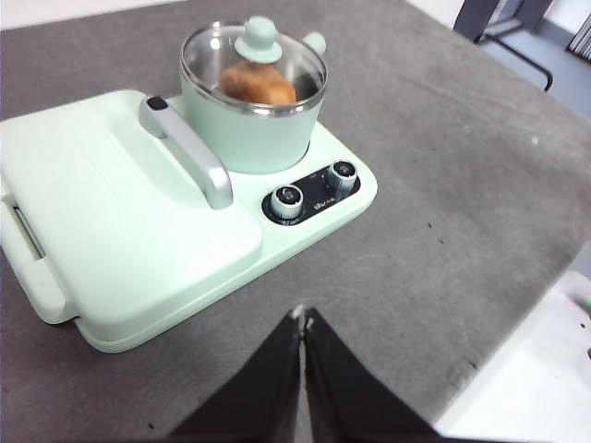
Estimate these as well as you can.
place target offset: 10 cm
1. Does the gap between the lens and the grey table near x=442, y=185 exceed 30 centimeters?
yes
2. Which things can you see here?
cooking appliance, pot with clear lid, orange-brown item, two knobs, handle, tabletop
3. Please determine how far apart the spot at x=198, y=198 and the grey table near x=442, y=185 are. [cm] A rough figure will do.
38 centimeters
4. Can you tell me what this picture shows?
A pale green cooking appliance with a flat lidded section, a small pot and two knobs sits on a dark grey surface.
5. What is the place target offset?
10 cm
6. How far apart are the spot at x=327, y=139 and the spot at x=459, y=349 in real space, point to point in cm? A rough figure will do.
29 centimeters
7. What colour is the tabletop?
The tabletop is dark grey.
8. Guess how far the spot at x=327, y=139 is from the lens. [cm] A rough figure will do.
53 centimeters
